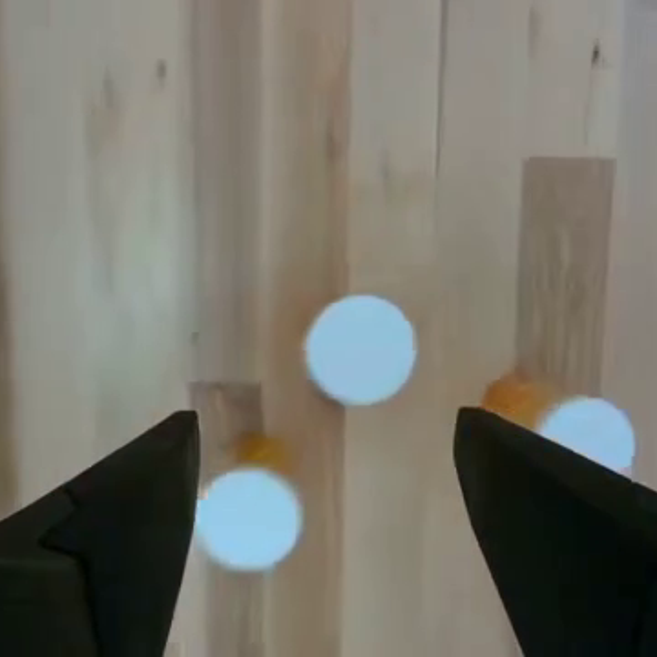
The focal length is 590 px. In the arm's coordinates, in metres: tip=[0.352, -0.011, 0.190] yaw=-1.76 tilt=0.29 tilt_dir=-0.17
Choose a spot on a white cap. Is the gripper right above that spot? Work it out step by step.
White cap: pixel (362, 336)
Where the gripper would land: (295, 348)
Offset right in the picture ≈ 0.024 m
Offset up in the picture ≈ 0.011 m
Picture right, in the arm's axes = (cos(yaw), sin(yaw)) = (cos(-1.76), sin(-1.76)) = (-0.188, -0.982)
Picture up, in the arm's axes = (-sin(yaw), cos(yaw)) = (0.982, -0.188)
Move = offset right * picture right + offset up * picture up = 0.024 * (-0.188, -0.982) + 0.011 * (0.982, -0.188) = (0.006, -0.026) m
New position = tip + move = (0.352, -0.011) + (0.006, -0.026) = (0.358, -0.037) m
Distance to move = sqrt(0.006^2 + (-0.026)^2) = 0.027 m
Lined up (within 0.02 m)? 0.027 >= 0.02, so no
